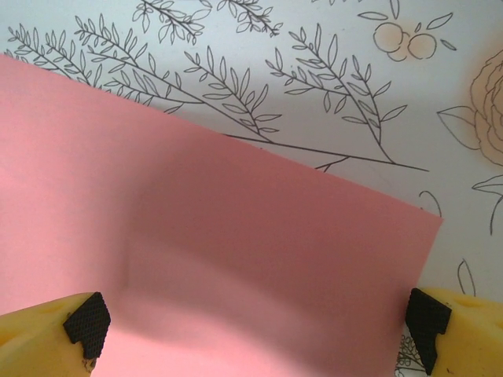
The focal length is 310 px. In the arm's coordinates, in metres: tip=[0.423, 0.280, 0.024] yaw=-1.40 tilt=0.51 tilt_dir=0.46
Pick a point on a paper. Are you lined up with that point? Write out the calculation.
Paper: pixel (236, 267)
Where the gripper would land: (261, 297)
Gap right in the picture ≈ -0.008 m
Gap up in the picture ≈ 0.009 m
Picture right, in the arm's axes = (cos(yaw), sin(yaw)) = (cos(-1.40), sin(-1.40)) = (0.170, -0.985)
Picture up, in the arm's axes = (-sin(yaw), cos(yaw)) = (0.985, 0.170)
Move = gap right × picture right + gap up × picture up = -0.008 × (0.170, -0.985) + 0.009 × (0.985, 0.170) = (0.008, 0.009) m
New position = tip + move = (0.423, 0.280) + (0.008, 0.009) = (0.431, 0.289) m
Distance to move = √(0.008² + 0.009²) = 0.012 m
Lined up (within 0.02 m)? 0.012 < 0.02, so yes
